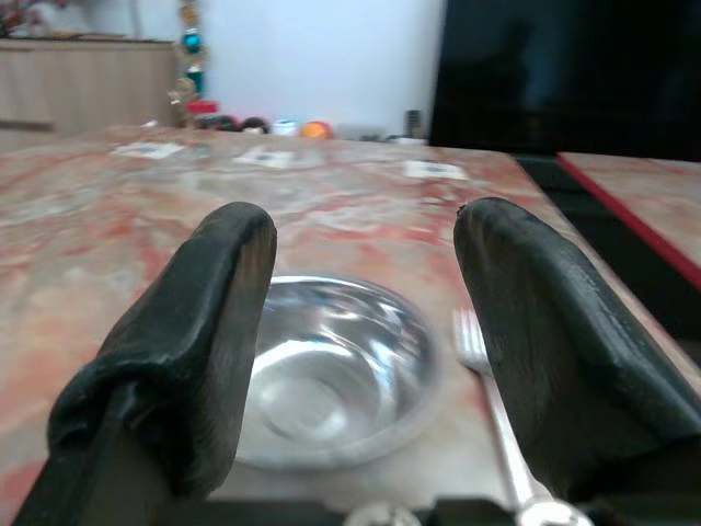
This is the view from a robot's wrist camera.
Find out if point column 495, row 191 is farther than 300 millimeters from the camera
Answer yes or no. Yes
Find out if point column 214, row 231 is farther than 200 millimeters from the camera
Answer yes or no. No
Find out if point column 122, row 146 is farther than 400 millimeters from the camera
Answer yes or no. Yes
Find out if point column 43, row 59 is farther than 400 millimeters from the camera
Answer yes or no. Yes
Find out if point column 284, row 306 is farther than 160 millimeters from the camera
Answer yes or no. Yes
